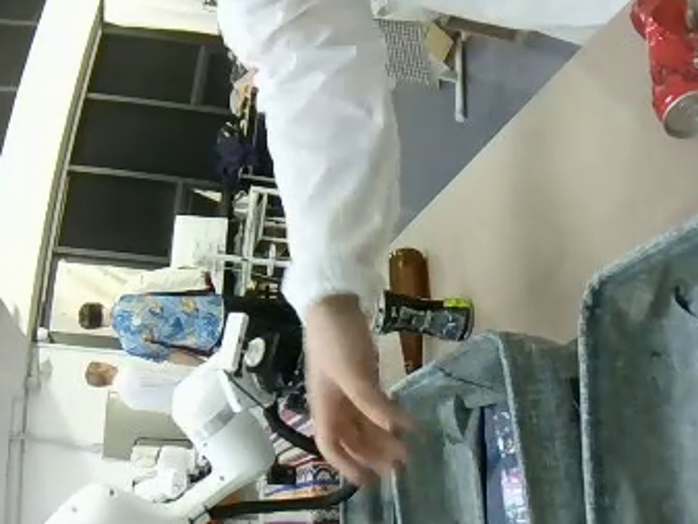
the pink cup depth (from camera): no pink cup in view
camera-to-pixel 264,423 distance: 1.067 m
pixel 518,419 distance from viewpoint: 0.564 m
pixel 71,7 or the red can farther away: pixel 71,7
